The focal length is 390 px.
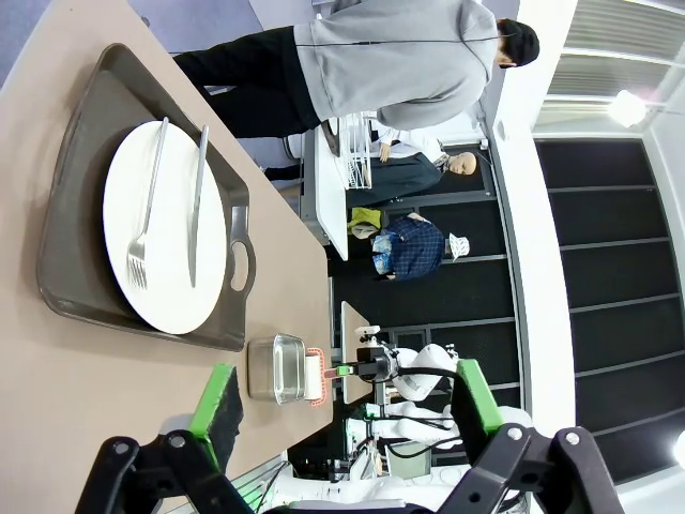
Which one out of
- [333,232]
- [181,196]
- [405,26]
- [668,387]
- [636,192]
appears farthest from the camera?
[636,192]

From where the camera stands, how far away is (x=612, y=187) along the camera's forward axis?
3581mm

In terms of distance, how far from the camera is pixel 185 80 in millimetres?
503

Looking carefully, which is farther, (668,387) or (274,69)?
(668,387)

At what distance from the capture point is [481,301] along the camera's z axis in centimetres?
397.6

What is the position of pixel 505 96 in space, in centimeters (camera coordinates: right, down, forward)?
(164.2, -166.0, 341.5)

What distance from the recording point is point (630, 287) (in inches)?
128.69

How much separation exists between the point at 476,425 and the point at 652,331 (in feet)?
14.464

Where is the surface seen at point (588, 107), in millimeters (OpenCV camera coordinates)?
(2778, -1748, 3522)

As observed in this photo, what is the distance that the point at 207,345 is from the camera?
0.492 metres

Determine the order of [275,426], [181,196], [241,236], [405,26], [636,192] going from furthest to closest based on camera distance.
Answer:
[636,192], [405,26], [275,426], [241,236], [181,196]

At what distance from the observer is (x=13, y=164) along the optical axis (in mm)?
227

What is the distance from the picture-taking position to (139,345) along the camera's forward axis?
38.2 centimetres

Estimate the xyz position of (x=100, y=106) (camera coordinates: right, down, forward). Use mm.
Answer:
(-250, -162, 326)

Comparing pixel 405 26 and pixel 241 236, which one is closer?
pixel 241 236

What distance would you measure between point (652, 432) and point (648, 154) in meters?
3.165

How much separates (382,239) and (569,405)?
2461 millimetres

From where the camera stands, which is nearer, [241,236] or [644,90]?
[241,236]

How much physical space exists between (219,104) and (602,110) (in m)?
4.303

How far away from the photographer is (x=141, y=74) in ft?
1.193

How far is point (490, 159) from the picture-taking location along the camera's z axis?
4.287 meters

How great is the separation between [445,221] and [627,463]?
11.265 feet

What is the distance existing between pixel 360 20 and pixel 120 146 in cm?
88.2
